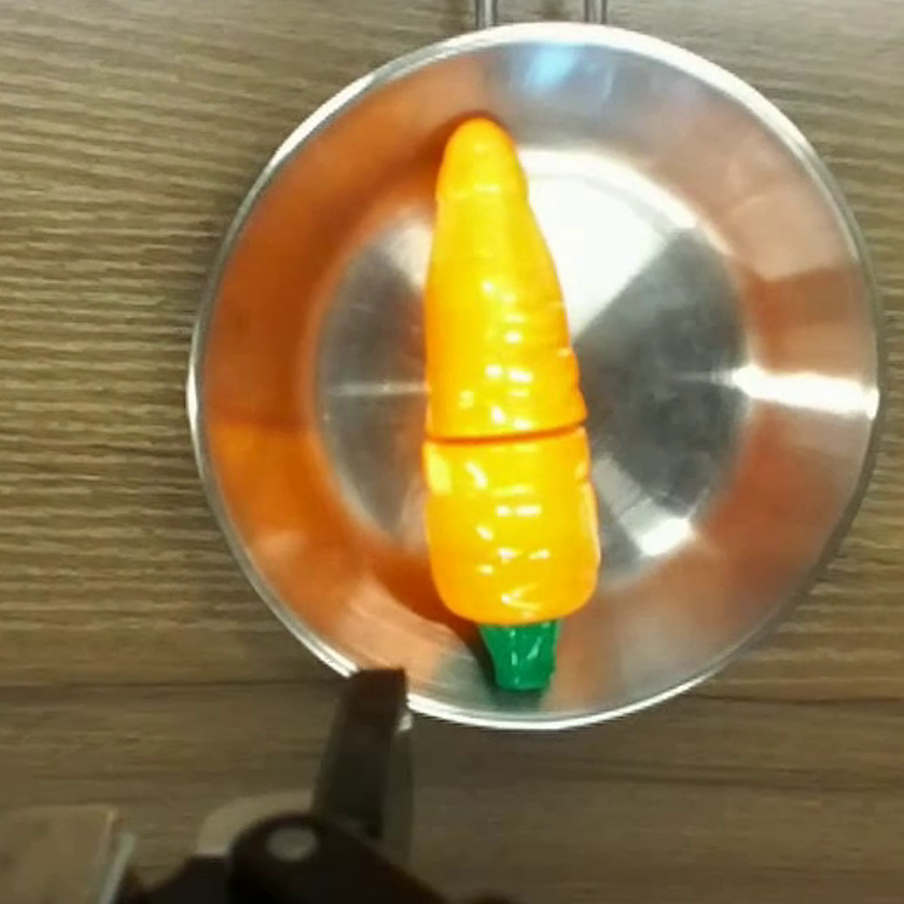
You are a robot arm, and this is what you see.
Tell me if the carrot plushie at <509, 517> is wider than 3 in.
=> No
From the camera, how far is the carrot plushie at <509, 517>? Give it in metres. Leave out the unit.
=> 0.245
